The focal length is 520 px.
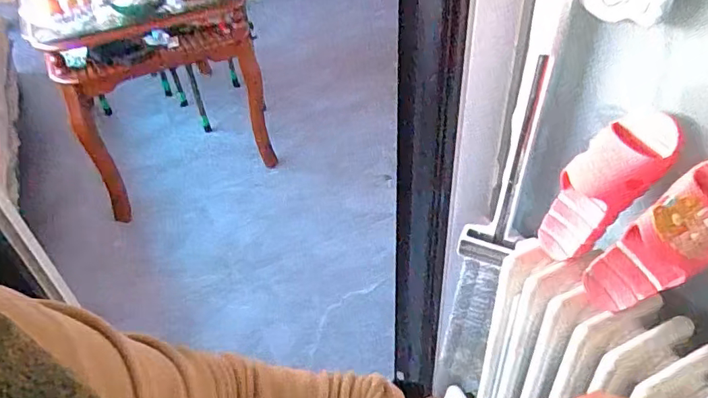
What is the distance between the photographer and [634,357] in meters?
0.644

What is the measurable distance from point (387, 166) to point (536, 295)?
1.560m

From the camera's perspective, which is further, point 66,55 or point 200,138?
point 200,138

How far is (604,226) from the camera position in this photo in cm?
67.1

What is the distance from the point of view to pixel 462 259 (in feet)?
3.159

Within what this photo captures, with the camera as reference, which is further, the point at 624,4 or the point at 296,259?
the point at 296,259

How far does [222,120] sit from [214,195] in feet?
1.274

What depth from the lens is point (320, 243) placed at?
205.2cm

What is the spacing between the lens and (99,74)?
157.6 cm

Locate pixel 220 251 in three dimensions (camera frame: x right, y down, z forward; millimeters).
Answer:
(-504, 200, 1964)

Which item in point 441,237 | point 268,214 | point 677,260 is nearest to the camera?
point 677,260

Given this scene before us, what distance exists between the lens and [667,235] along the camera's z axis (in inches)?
21.70

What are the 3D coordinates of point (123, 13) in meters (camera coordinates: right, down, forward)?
(-0.661, -0.532, 1.485)

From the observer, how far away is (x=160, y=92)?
242.3 centimetres

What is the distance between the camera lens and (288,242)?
205.0 centimetres

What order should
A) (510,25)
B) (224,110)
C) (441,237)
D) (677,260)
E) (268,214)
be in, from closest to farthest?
1. (677,260)
2. (510,25)
3. (441,237)
4. (268,214)
5. (224,110)

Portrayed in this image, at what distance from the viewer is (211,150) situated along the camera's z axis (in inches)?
93.57

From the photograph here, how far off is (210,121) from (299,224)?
0.691 m

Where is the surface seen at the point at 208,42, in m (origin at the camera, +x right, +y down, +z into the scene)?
(-0.470, -0.508, 1.681)

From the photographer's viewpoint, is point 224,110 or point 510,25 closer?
point 510,25

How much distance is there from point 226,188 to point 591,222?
1.834 metres

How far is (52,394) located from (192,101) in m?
2.397

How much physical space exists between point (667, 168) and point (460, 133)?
1.265 feet
